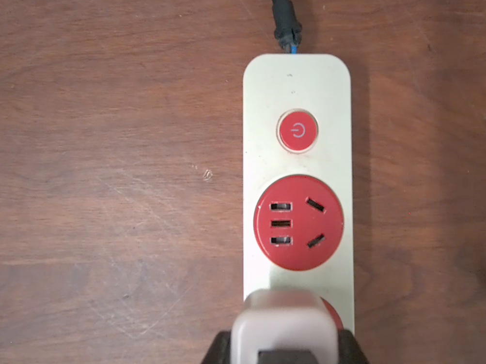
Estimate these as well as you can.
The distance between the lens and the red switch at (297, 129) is 136 mm.
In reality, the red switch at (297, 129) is 16 mm wide.
